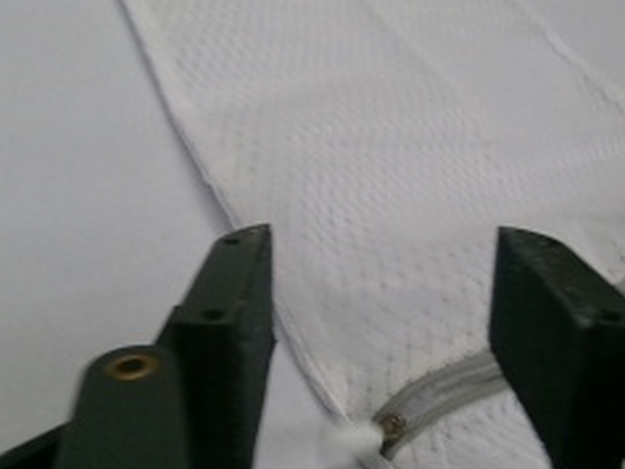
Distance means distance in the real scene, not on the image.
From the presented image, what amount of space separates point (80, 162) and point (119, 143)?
18 millimetres

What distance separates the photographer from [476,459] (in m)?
0.169

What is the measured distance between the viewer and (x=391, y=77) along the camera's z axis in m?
0.303

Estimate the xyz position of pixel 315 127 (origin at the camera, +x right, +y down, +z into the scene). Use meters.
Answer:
(0.001, -0.047, 0.257)

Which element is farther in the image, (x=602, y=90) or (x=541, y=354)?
(x=602, y=90)

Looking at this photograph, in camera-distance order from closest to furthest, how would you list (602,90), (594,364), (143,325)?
(594,364), (143,325), (602,90)

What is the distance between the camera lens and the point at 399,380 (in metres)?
0.182

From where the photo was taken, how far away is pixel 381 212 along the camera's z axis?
0.234 metres

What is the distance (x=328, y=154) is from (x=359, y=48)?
0.094 meters

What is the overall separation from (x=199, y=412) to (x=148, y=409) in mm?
16

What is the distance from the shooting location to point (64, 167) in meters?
0.208

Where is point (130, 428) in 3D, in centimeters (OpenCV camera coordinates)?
(-1.9, 2.1, 6.0)

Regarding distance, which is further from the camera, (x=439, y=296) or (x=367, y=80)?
(x=367, y=80)

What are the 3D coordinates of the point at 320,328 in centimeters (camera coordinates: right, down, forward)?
(0.3, 3.1, 19.0)

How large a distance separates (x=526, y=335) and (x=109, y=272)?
138mm

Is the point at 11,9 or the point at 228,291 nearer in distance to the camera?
the point at 228,291

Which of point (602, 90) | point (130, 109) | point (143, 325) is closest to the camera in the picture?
point (143, 325)

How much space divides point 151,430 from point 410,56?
299 millimetres

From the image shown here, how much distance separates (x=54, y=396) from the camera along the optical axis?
0.155m

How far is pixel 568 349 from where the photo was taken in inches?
3.01

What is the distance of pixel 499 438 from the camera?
175 mm

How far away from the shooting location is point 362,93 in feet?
0.936

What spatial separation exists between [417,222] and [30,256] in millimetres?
143
